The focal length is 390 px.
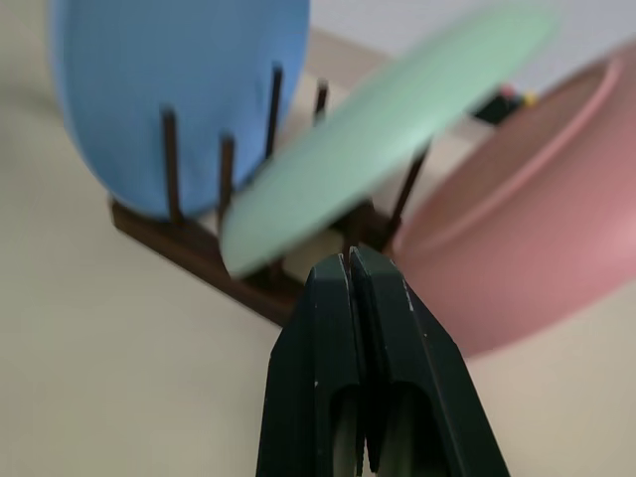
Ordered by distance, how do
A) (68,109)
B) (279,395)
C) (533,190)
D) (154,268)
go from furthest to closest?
(154,268) → (68,109) → (533,190) → (279,395)

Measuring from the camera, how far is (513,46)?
0.125 m

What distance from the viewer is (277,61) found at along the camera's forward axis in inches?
11.35

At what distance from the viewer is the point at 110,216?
268 mm

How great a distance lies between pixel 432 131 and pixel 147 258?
0.634 ft

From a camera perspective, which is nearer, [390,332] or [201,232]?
[390,332]

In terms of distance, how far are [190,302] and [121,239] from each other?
0.229 feet

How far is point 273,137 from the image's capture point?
0.276m

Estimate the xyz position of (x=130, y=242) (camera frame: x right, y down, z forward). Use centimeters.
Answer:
(-11.8, 0.3, 25.3)

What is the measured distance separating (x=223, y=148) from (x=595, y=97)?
0.512 feet

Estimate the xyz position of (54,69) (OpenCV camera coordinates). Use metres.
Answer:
(-0.107, -0.070, 0.161)

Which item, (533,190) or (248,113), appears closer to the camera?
(533,190)

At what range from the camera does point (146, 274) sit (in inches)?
9.28

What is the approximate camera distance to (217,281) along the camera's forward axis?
0.234 meters

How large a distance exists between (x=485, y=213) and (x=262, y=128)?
207 mm

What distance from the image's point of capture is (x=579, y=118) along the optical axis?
4.95 inches

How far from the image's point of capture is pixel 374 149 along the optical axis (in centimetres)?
12.5

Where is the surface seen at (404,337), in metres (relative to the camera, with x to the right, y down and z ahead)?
(0.015, 0.016, 0.063)

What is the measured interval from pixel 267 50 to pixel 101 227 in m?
0.168

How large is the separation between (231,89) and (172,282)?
135 mm

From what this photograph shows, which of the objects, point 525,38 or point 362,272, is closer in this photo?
point 362,272

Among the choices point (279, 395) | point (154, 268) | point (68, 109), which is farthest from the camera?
point (154, 268)

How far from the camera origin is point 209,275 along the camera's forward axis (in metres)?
0.234
